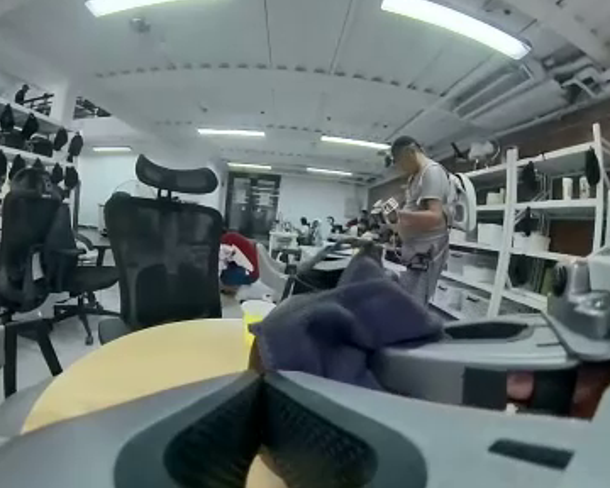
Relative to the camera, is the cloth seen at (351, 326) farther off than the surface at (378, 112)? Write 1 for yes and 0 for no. 0
